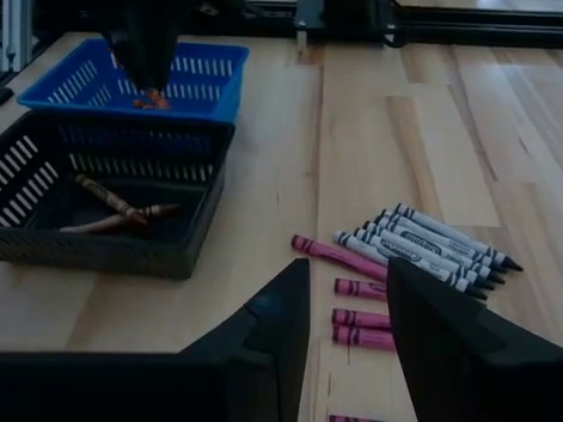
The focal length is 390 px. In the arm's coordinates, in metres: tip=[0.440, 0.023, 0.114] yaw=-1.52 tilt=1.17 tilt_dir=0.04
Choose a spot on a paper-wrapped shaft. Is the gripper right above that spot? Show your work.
Paper-wrapped shaft: at (95, 188)
Going straight down, the gripper lands at: (322, 420)
Error right in the image ≈ -0.164 m
Error up in the image ≈ 0.148 m
Image right, in the arm's axes = (cos(yaw), sin(yaw)) = (cos(-1.52), sin(-1.52)) = (0.051, -0.999)
Image up, in the arm's axes = (-sin(yaw), cos(yaw)) = (0.999, 0.051)
Move = error right · image right + error up · image up = -0.164 · (0.051, -0.999) + 0.148 · (0.999, 0.051) = (0.139, 0.171) m
Target = tip + move = (0.440, 0.023) + (0.139, 0.171) = (0.579, 0.194) m
Distance to move = √(0.139² + 0.171²) = 0.220 m
Lined up (within 0.02 m)? 0.220 ≥ 0.02, so no
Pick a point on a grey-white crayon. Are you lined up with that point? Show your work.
Grey-white crayon: at (405, 211)
Going straight down, the gripper lands at: (322, 420)
Error right in the image ≈ 0.062 m
Error up in the image ≈ 0.135 m
Image right, in the arm's axes = (cos(yaw), sin(yaw)) = (cos(-1.52), sin(-1.52)) = (0.051, -0.999)
Image up, in the arm's axes = (-sin(yaw), cos(yaw)) = (0.999, 0.051)
Move = error right · image right + error up · image up = 0.062 · (0.051, -0.999) + 0.135 · (0.999, 0.051) = (0.138, -0.055) m
Target = tip + move = (0.440, 0.023) + (0.138, -0.055) = (0.578, -0.032) m
Distance to move = √(0.138² + (-0.055)²) = 0.149 m
Lined up (within 0.02 m)? 0.149 ≥ 0.02, so no
